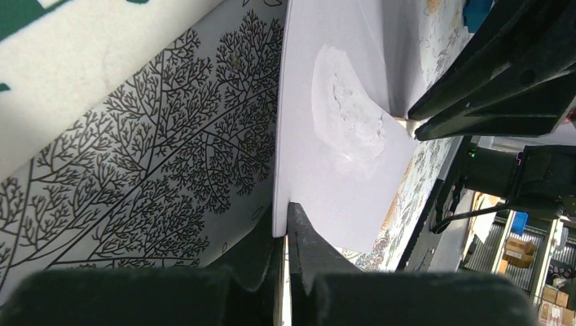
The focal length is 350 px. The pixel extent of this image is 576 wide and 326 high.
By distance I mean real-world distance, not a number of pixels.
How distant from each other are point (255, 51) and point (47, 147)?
2.73 inches

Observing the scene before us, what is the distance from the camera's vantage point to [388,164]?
0.844 feet

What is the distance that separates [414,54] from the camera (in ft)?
0.813

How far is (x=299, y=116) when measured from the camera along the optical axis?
149mm

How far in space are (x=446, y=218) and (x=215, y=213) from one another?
431 mm

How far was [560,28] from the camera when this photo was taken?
154 mm

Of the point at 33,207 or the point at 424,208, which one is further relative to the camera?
the point at 424,208

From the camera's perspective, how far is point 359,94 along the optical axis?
18.9 centimetres

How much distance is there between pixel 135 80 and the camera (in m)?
0.088

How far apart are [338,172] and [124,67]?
0.131 meters

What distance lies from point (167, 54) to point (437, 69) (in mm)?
273

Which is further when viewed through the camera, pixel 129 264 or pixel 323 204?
pixel 323 204

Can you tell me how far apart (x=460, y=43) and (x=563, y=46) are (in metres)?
0.216

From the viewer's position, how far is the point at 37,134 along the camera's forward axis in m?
0.072

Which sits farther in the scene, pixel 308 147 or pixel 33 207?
pixel 308 147

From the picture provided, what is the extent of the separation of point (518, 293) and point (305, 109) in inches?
4.93

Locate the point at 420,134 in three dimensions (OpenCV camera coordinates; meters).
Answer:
(0.090, -0.020, 0.237)

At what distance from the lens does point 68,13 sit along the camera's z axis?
7.1 cm

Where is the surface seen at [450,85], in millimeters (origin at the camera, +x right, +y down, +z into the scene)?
(99, -47, 213)

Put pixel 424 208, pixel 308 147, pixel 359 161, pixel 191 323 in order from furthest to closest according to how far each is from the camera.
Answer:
pixel 424 208, pixel 359 161, pixel 308 147, pixel 191 323

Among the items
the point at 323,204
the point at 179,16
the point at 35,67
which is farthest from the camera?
the point at 323,204

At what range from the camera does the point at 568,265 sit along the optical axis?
361.6 centimetres

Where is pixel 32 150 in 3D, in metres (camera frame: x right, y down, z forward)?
(-0.053, -0.003, 0.073)
